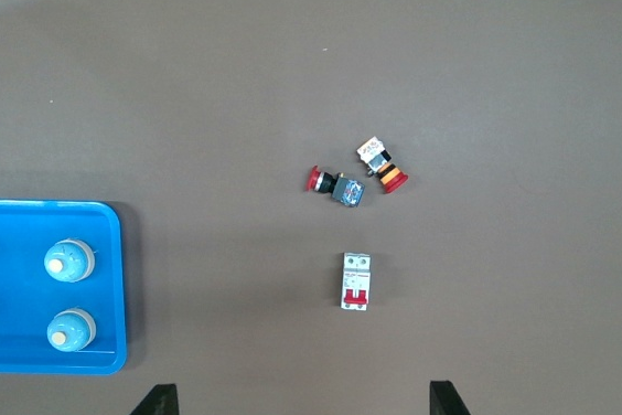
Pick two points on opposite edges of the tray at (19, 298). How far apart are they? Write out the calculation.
Physical span ~ 26.3 cm
Edges: (51, 201), (51, 373)
Span in the image = 373 - 201 = 172 px
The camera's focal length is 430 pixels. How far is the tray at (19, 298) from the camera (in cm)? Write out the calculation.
Distance = focal length * physical span / span in the image = 430 * 26.3 / 172 = 65.8 cm
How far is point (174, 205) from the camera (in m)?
0.633
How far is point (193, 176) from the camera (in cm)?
62.6
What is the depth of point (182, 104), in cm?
61.3
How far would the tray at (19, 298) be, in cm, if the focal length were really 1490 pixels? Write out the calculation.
Distance = focal length * physical span / span in the image = 1490 * 26.3 / 172 = 227.8 cm
